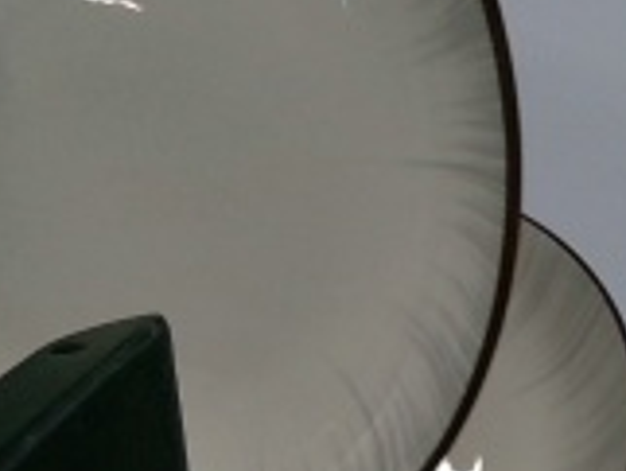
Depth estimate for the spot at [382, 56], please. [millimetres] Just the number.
154
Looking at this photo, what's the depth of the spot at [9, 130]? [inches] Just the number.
7.7
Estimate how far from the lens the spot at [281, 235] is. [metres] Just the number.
0.171
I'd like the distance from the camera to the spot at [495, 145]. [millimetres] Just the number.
139
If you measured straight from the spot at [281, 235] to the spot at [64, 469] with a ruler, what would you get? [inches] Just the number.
4.0
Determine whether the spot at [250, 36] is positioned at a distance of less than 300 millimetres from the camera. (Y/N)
Y
